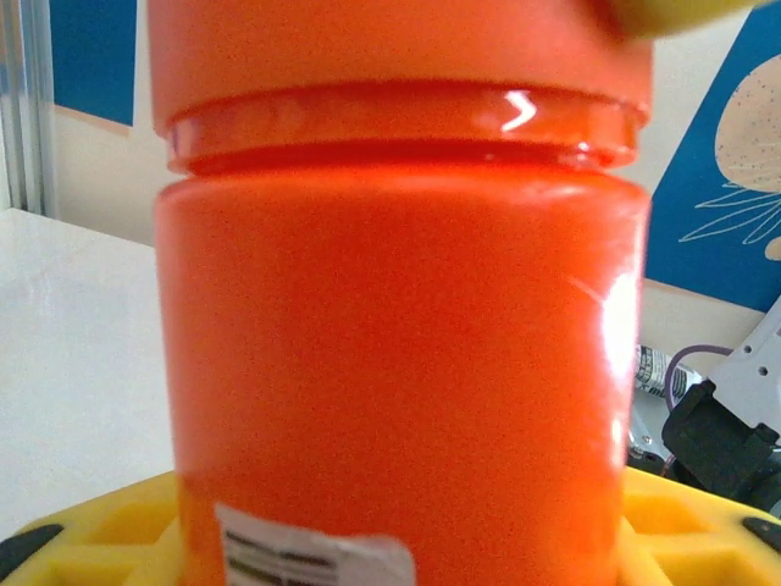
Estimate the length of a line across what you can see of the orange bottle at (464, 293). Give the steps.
True size ≈ 5.4 cm
Opposite edges: (161, 293), (636, 293)
Size in pixels = 636 - 161 = 475 px
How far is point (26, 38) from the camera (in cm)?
54.7
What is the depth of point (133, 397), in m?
0.391
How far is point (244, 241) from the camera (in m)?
0.048
